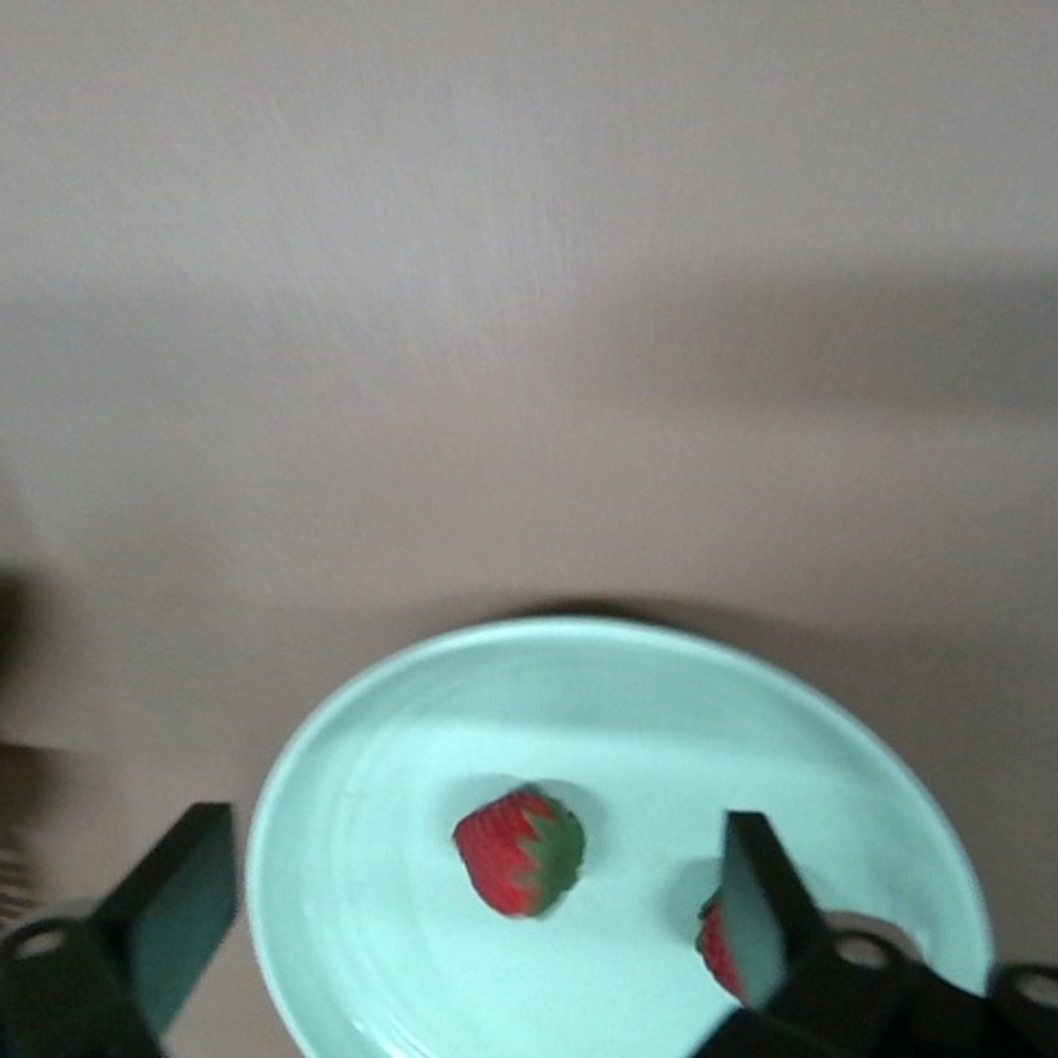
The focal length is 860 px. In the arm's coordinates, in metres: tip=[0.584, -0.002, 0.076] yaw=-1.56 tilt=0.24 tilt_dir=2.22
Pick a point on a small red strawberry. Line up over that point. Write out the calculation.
Small red strawberry: pixel (519, 847)
Spot straight below the gripper: (547, 706)
Offset right in the picture ≈ -0.006 m
Offset up in the picture ≈ -0.036 m
Picture right, in the arm's axes = (cos(yaw), sin(yaw)) = (cos(-1.56), sin(-1.56)) = (0.011, -1.000)
Picture up, in the arm's axes = (-sin(yaw), cos(yaw)) = (1.000, 0.011)
Move = offset right × picture right + offset up × picture up = -0.006 × (0.011, -1.000) + (-0.036) × (1.000, 0.011) = (-0.036, 0.006) m
Goal = tip + move = (0.584, -0.002) + (-0.036, 0.006) = (0.548, 0.004) m
Distance to move = √((-0.036)² + 0.006²) = 0.036 m
Lined up to begin with (within 0.02 m)? 0.036 ≥ 0.02, so no
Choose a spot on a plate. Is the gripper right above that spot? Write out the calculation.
Plate: pixel (655, 728)
Spot straight below the gripper: (547, 706)
Offset right in the picture ≈ 0.029 m
Offset up in the picture ≈ -0.004 m
Picture right, in the arm's axes = (cos(yaw), sin(yaw)) = (cos(-1.56), sin(-1.56)) = (0.011, -1.000)
Picture up, in the arm's axes = (-sin(yaw), cos(yaw)) = (1.000, 0.011)
Move = offset right × picture right + offset up × picture up = 0.029 × (0.011, -1.000) + (-0.004) × (1.000, 0.011) = (-0.004, -0.029) m
Goal = tip + move = (0.584, -0.002) + (-0.004, -0.029) = (0.580, -0.031) m
Distance to move = √((-0.004)² + (-0.029)²) = 0.029 m
Lined up (within 0.02 m)? 0.029 ≥ 0.02, so no
